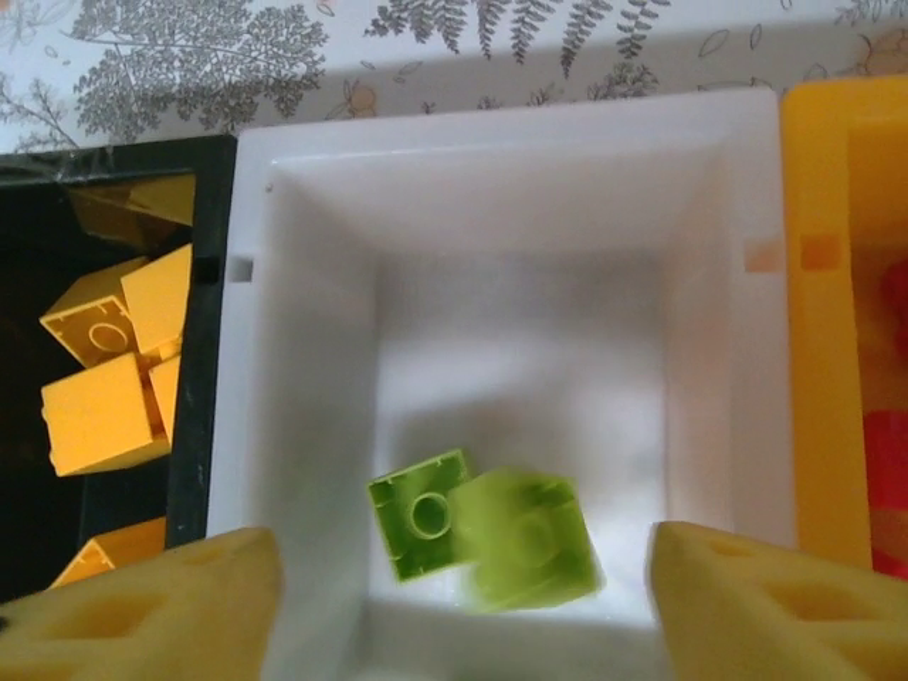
the orange bin near column 816, row 355 lateral side: right
TCP delta to the white bin near column 738, row 284: 5.3 cm to the right, 3.6 cm up, 3.2 cm forward
distance camera to the black bin near column 213, row 355: 12.8 cm
